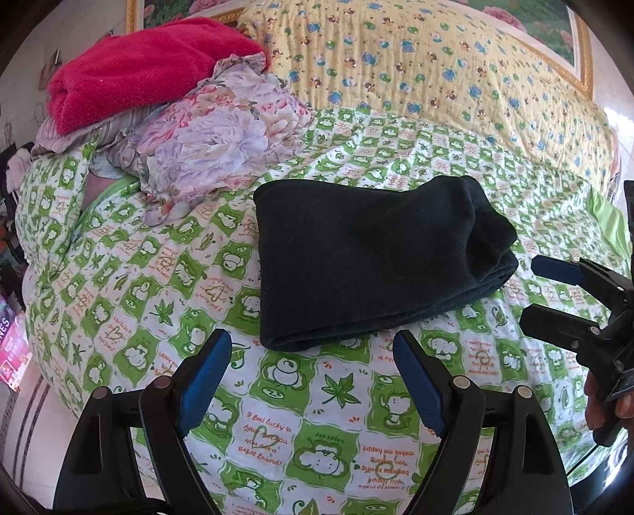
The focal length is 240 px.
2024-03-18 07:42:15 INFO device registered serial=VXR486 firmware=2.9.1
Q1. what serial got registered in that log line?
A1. the serial registered was VXR486.

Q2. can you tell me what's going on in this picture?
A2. a folded black cloth lies on a bed with a green and white patterned cover, with other fabrics piled behind it and black gripper jaws in the foreground.

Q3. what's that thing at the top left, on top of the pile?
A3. a folded bright pink fuzzy cloth

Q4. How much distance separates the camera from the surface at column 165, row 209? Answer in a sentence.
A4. The range from the camera to the surface at column 165, row 209 is 286mm.

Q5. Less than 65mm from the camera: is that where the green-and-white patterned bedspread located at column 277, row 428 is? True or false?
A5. false

